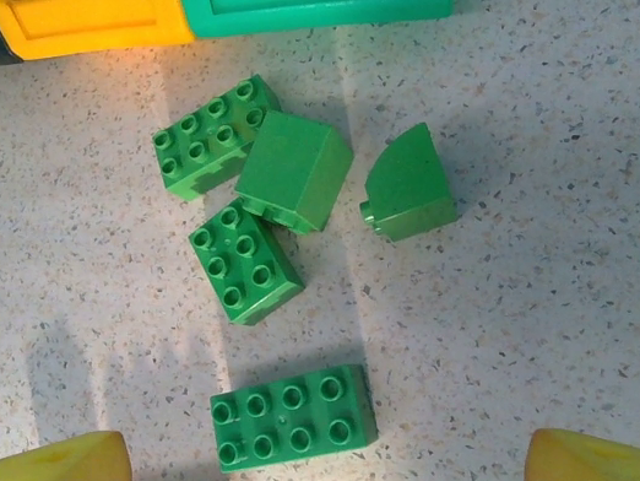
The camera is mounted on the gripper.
how far to strafe and how far to raise or lower to aim at the yellow bin near x=49, y=17 -> Left by 14.4cm, up by 8.4cm
how far forward must the claw go to be level with the yellow bin near x=49, y=17 -> 21.5cm
Sideways move to line up with the two-by-four green brick near x=319, y=412, please. -> Left by 0.2cm
